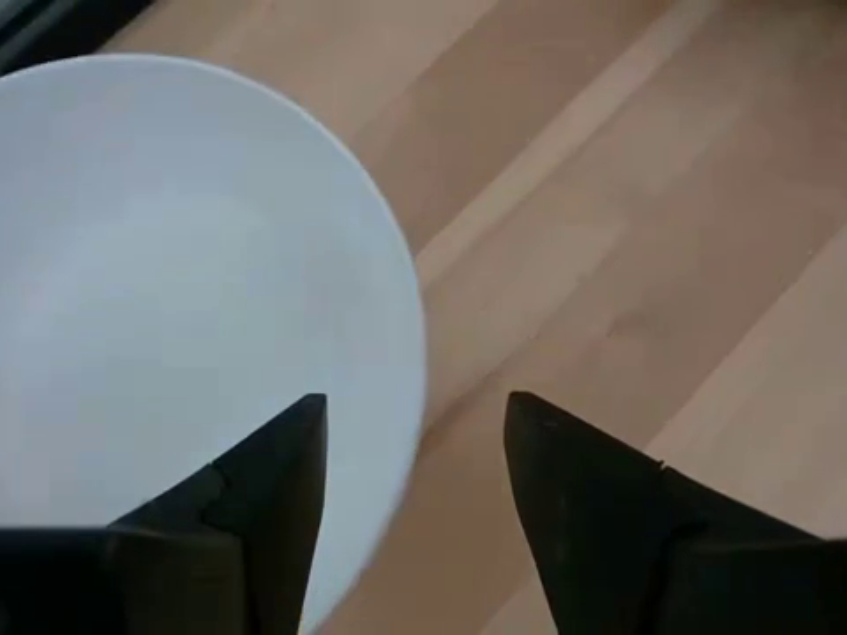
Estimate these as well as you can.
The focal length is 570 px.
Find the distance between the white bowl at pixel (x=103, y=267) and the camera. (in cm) Roughly 19.2 cm.
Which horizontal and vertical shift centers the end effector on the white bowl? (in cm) Correction is 9.9 cm left and 0.8 cm up.
